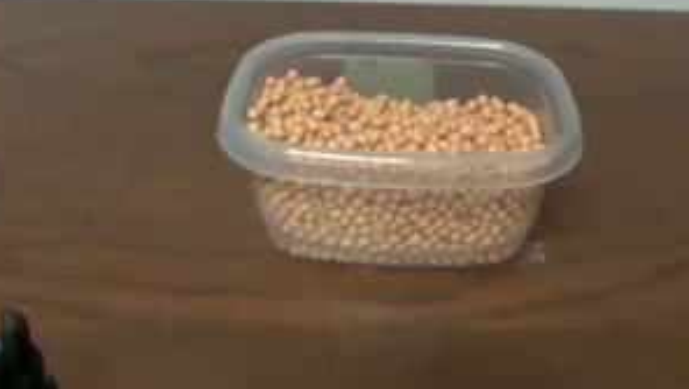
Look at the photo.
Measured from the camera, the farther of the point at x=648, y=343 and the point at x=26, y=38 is the point at x=26, y=38.
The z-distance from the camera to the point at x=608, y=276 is 35.1 centimeters.
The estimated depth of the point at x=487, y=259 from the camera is 34.7 centimeters.
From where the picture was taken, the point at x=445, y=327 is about 32.7 centimeters away.
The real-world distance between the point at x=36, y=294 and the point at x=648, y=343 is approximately 26.5 centimeters.
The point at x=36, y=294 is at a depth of 34.7 centimeters.
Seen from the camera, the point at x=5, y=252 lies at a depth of 37.0 centimeters.
